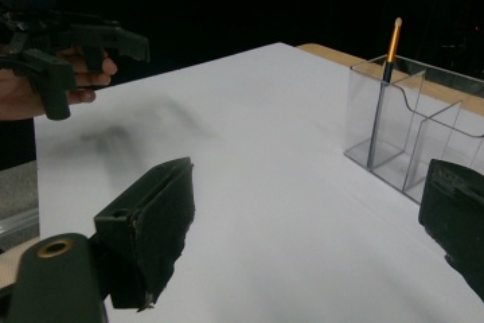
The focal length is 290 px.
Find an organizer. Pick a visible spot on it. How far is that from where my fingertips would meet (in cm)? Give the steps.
Where the fingertips would meet: at (300, 178), depth ≈ 11.2 cm
Organizer: at (437, 115), depth ≈ 24.5 cm
Forward = object depth - fingertip depth = 24.5 - 11.2 = 13.3 cm
Right of the fingertips ≈ 12.6 cm
Down from the fingertips ≈ -4.5 cm
Straight-line distance = sqrt(forward^2 + right^2 + down^2) = sqrt(13.3^2 + 12.6^2 + (-4.5)^2) = 18.9 cm
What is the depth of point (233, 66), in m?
0.579
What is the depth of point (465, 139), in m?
0.207
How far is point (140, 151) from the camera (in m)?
0.363
